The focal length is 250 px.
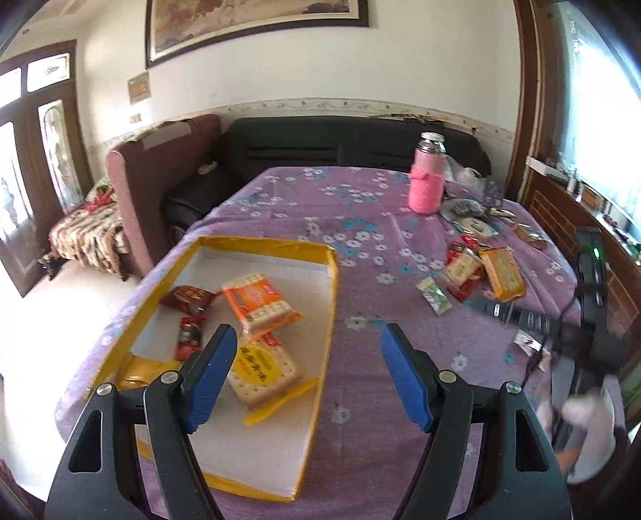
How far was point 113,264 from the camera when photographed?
1320 millimetres

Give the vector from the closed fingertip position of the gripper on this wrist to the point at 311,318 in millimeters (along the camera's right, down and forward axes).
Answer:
(5, 34, 167)

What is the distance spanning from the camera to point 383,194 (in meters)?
0.602

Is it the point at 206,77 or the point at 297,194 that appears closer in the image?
the point at 297,194

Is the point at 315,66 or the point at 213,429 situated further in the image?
the point at 315,66

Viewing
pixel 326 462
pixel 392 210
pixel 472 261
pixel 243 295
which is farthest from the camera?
pixel 392 210

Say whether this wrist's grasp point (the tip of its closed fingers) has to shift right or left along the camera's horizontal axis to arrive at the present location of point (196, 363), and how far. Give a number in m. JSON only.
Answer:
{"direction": "left", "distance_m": 0.042}

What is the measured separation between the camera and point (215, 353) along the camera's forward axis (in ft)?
0.295

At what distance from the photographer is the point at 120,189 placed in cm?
100.1

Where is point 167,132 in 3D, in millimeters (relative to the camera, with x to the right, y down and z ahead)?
(-832, -766, 1137)

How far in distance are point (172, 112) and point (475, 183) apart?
2.383 m

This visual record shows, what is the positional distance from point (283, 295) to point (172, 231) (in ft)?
4.277

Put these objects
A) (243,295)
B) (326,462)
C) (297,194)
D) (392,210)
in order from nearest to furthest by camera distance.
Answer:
(326,462), (243,295), (392,210), (297,194)

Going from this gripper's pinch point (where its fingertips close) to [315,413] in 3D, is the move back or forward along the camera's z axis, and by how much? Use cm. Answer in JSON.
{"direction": "forward", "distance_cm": 4.1}

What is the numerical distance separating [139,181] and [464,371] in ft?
4.814

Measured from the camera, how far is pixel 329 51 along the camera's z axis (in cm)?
123.2

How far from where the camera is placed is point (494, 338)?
255 mm

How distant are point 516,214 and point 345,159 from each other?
43.10 inches

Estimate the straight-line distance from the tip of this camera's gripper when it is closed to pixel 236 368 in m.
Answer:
0.135

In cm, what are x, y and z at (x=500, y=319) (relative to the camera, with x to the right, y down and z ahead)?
(28.7, 8.5, 27.8)

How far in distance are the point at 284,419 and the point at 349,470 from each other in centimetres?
7.9

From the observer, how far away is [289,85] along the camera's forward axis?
1.444 m

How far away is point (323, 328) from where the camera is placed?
0.286 metres

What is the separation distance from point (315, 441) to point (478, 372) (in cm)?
20.2

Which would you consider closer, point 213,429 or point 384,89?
point 213,429

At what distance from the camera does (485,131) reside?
1.285 meters

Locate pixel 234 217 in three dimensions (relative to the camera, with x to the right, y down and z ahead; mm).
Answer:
(-148, -92, 479)
